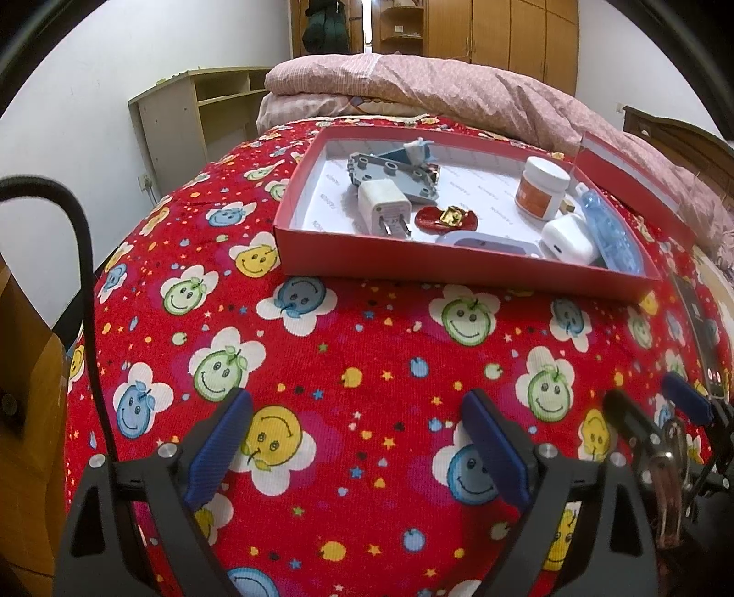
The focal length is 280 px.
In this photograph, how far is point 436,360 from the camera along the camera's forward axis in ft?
0.40

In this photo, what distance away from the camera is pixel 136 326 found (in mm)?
131

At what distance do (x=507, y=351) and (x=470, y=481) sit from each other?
0.216ft

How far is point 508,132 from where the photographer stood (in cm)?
54.8

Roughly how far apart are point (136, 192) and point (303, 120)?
1.07 m

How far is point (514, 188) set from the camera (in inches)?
8.61

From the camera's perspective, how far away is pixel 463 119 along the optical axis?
0.56 m

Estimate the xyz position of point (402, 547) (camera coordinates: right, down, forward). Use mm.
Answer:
(18, 87, 77)

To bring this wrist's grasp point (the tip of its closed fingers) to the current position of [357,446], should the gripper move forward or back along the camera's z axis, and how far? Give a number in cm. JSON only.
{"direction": "back", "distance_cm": 2.8}

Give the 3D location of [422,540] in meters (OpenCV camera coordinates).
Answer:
(0.025, 0.084, 0.078)

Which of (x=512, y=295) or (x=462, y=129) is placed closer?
(x=512, y=295)

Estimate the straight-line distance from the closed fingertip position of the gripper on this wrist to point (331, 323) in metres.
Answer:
0.03

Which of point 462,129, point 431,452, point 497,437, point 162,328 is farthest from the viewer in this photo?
point 462,129

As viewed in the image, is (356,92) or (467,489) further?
(356,92)

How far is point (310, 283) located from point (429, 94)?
2.258 feet

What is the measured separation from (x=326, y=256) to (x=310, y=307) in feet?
0.09

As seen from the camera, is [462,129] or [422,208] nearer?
[422,208]

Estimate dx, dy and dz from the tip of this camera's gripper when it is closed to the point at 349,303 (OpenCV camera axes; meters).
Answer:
(-0.002, -0.040, 0.011)

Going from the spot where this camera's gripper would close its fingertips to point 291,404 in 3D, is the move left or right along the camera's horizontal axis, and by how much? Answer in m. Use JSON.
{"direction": "left", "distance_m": 0.027}

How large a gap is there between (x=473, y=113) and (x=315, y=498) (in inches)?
31.44

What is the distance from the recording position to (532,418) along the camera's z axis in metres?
0.10

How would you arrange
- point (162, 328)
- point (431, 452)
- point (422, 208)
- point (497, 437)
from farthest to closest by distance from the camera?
1. point (422, 208)
2. point (162, 328)
3. point (431, 452)
4. point (497, 437)

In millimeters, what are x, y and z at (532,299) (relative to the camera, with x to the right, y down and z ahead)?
(104, -8, 141)

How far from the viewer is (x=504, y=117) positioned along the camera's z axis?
519mm

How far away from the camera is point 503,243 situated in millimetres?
145

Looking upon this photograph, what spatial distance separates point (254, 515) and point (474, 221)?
0.645 ft

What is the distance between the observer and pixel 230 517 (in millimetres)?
83
